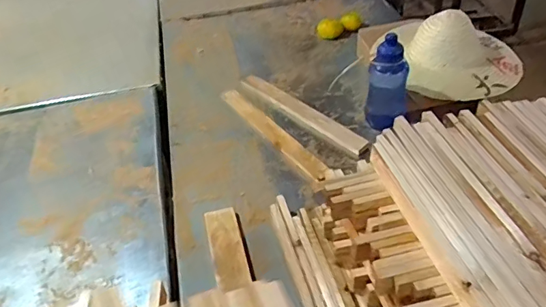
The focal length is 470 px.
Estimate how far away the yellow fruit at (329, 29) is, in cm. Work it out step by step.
Edges: (315, 29), (344, 29)
True size ≈ 10.4 cm
Apparent size = 344 - 315 = 29 px
Distance = focal length × true size / apparent size = 470 × 10.4 / 29 = 168.6 cm
